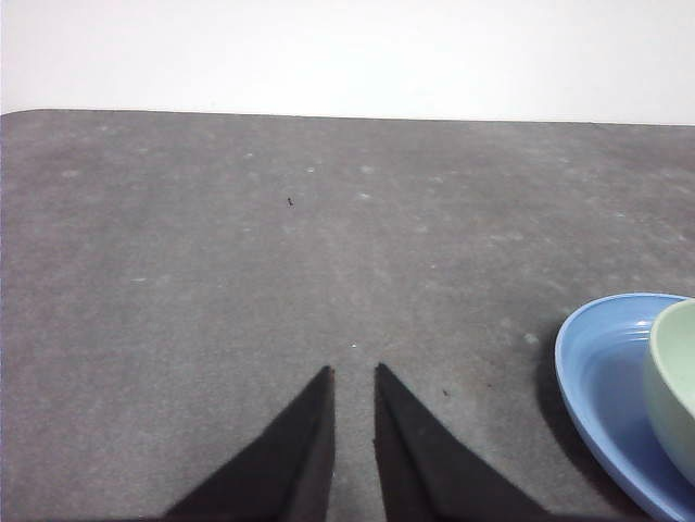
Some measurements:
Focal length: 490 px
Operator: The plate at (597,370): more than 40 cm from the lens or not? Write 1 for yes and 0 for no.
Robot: 0
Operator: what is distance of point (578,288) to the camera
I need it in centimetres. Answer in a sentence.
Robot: I'd estimate 38.8 cm.
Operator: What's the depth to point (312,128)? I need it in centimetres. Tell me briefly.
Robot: 67.2 cm.
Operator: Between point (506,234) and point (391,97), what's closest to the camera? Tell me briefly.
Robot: Point (506,234), I think.
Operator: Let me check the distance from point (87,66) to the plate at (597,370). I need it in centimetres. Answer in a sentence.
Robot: That's roughly 67.4 cm.
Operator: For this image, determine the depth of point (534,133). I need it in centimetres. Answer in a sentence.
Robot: Point (534,133) sits about 73.6 cm away.
